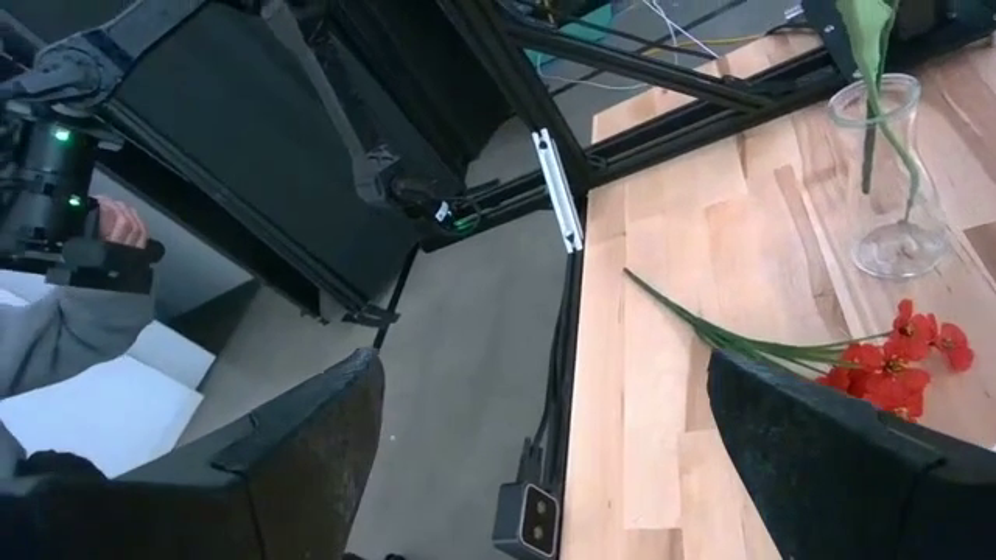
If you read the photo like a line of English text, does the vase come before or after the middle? after
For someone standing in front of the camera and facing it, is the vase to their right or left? left
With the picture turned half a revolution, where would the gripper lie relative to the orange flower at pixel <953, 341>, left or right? right
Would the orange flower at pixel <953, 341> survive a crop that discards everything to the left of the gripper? yes
